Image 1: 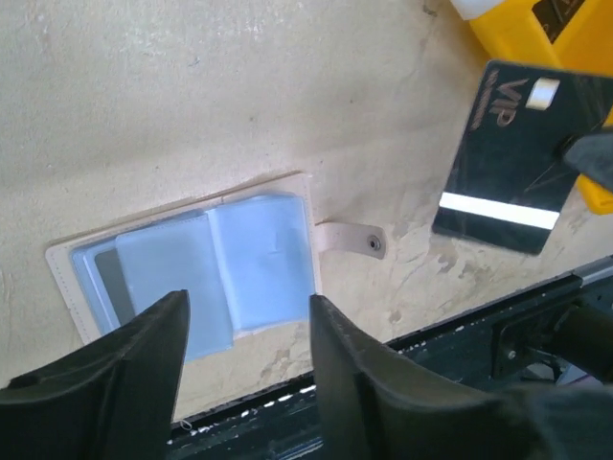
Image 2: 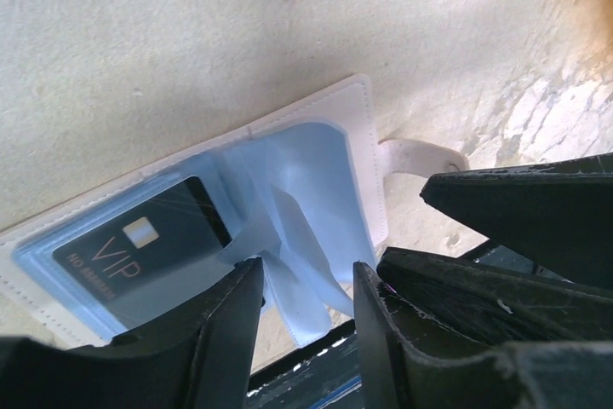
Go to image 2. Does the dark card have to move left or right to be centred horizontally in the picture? right
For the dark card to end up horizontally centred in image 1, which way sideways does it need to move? left
